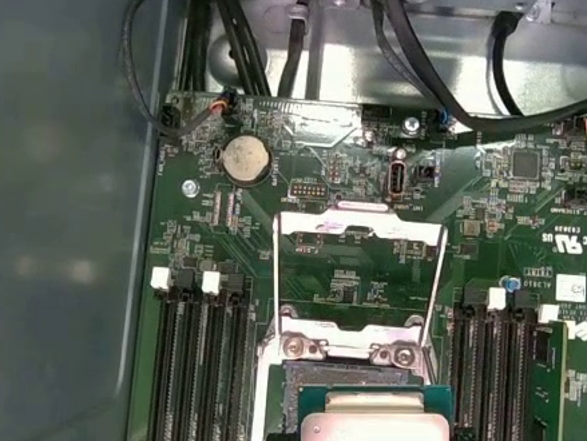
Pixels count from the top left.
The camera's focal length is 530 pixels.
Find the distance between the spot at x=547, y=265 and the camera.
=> 221 millimeters.
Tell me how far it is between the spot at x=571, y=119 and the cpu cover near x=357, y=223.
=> 118 millimeters.
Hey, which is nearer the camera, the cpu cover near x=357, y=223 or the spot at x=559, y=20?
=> The cpu cover near x=357, y=223.
